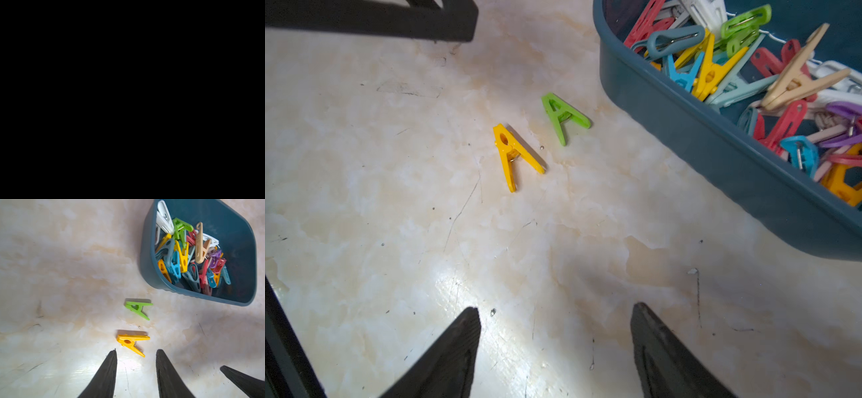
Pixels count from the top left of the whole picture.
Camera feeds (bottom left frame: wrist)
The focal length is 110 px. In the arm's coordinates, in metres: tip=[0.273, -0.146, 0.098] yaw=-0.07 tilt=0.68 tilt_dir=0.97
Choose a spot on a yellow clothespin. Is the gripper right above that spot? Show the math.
Yellow clothespin: pixel (131, 341)
Spot straight below the gripper: (114, 335)
Error right in the image: about 0.028 m
Error up in the image: about -0.009 m
Image right, in the arm's axes = (cos(yaw), sin(yaw)) = (cos(-0.07), sin(-0.07)) = (0.998, -0.070)
Image up, in the arm's axes = (-sin(yaw), cos(yaw)) = (0.070, 0.998)
Move = error right * image right + error up * image up = 0.028 * (0.998, -0.070) + (-0.009) * (0.070, 0.998) = (0.027, -0.011) m
Goal = tip + move = (0.273, -0.146) + (0.027, -0.011) = (0.300, -0.157) m
Distance to move = sqrt(0.027^2 + (-0.011)^2) = 0.029 m
Lined up (within 0.02 m)? 0.029 >= 0.02, so no
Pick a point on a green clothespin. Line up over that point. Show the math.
Green clothespin: pixel (138, 307)
Spot straight below the gripper: (114, 335)
Error right in the image: about 0.038 m
Error up in the image: about 0.041 m
Image right, in the arm's axes = (cos(yaw), sin(yaw)) = (cos(-0.07), sin(-0.07)) = (0.998, -0.070)
Image up, in the arm's axes = (-sin(yaw), cos(yaw)) = (0.070, 0.998)
Move = error right * image right + error up * image up = 0.038 * (0.998, -0.070) + 0.041 * (0.070, 0.998) = (0.041, 0.038) m
Goal = tip + move = (0.273, -0.146) + (0.041, 0.038) = (0.314, -0.108) m
Distance to move = sqrt(0.041^2 + 0.038^2) = 0.056 m
Lined up before moving (within 0.02 m)? 0.056 >= 0.02, so no
